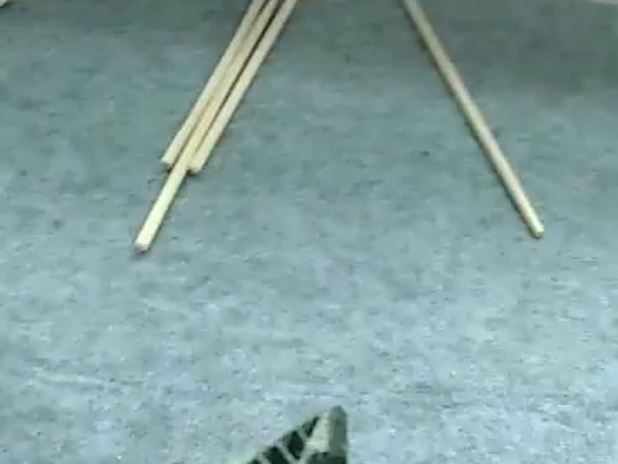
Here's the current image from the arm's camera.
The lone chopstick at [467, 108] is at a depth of 39.5 cm.
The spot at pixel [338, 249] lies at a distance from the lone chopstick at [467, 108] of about 11.8 cm.
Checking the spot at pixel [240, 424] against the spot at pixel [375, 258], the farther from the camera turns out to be the spot at pixel [375, 258].
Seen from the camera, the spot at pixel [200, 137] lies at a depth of 37.3 cm.
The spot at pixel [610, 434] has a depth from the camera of 27.9 cm.
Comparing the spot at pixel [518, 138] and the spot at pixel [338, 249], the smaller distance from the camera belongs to the spot at pixel [338, 249].
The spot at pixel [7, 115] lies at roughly 37.8 cm from the camera.
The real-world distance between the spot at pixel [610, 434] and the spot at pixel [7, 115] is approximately 30.4 cm.
